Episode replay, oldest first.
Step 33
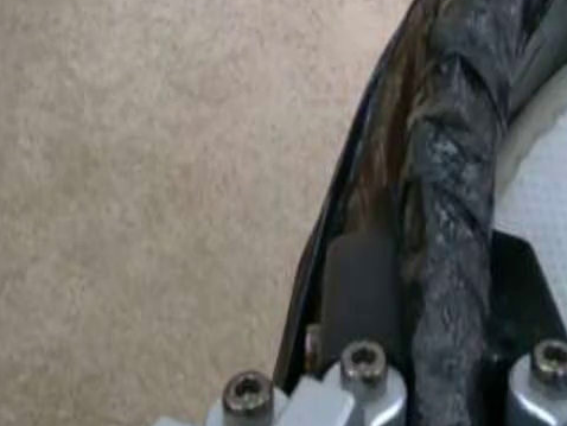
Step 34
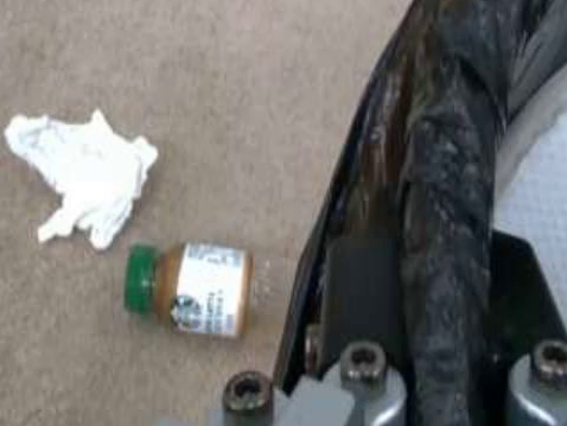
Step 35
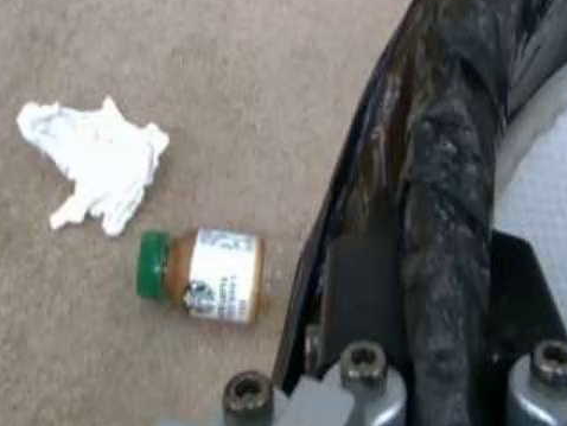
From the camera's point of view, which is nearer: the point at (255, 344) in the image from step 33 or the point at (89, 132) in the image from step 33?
point at (255, 344) in the image from step 33

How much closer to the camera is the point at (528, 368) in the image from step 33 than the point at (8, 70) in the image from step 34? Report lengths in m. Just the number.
0.489

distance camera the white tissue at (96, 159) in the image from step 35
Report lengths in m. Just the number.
0.504

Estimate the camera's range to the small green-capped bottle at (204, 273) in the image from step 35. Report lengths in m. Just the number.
0.442

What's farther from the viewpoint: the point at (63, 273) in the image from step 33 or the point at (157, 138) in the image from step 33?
point at (157, 138) in the image from step 33

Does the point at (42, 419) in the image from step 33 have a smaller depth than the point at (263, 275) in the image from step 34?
yes

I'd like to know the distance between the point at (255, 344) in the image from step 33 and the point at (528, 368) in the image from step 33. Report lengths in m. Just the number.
0.411

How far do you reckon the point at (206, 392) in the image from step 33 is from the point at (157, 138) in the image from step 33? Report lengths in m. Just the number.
0.204

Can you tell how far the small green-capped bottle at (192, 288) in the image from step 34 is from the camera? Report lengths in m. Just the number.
0.445

